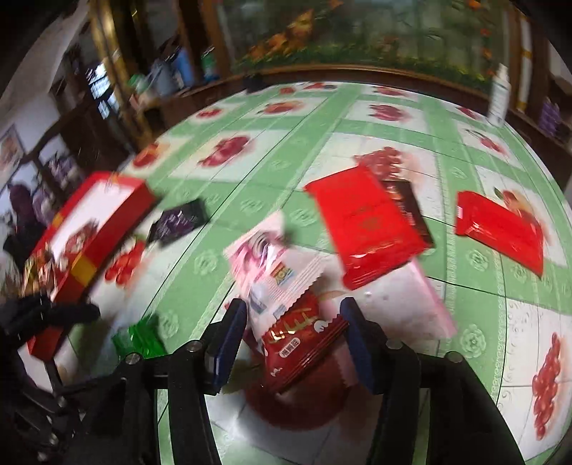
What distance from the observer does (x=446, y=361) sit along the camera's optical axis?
62 millimetres

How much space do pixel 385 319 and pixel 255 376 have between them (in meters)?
0.08

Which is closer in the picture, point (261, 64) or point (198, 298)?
point (198, 298)

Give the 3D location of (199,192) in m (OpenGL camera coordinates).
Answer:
(-0.103, 0.060, -0.226)

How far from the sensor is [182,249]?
0.18 metres

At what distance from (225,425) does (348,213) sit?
0.516ft

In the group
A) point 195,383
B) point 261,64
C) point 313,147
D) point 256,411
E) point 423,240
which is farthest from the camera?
point 261,64

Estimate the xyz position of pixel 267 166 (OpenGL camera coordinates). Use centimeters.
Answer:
(-2.7, 8.9, -23.4)

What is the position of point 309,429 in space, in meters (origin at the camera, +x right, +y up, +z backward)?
(0.010, -0.097, -0.087)

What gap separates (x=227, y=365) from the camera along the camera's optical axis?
0.253 ft

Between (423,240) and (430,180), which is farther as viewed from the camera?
(430,180)

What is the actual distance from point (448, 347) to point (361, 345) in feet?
0.23

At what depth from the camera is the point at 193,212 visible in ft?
0.62

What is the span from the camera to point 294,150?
25.0 centimetres

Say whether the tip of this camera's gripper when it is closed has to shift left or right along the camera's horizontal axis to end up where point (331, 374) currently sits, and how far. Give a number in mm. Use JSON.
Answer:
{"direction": "right", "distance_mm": 21}

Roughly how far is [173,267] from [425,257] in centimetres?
19.8

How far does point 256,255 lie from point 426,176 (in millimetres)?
191

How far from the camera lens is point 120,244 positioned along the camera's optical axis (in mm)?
199

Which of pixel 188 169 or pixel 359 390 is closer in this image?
pixel 359 390

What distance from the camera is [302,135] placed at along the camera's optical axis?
27.4 cm

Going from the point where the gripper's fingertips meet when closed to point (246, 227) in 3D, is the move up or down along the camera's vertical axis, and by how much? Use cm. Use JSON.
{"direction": "up", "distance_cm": 5.2}

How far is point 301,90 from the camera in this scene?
45.9 cm

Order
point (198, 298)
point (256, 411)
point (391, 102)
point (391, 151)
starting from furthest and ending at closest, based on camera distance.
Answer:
point (391, 102), point (391, 151), point (198, 298), point (256, 411)

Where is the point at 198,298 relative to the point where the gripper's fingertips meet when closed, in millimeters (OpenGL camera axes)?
(-68, -1, -16)

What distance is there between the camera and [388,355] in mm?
70

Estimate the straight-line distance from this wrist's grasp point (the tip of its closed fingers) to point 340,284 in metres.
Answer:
0.03

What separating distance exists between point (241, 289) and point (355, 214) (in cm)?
8.9
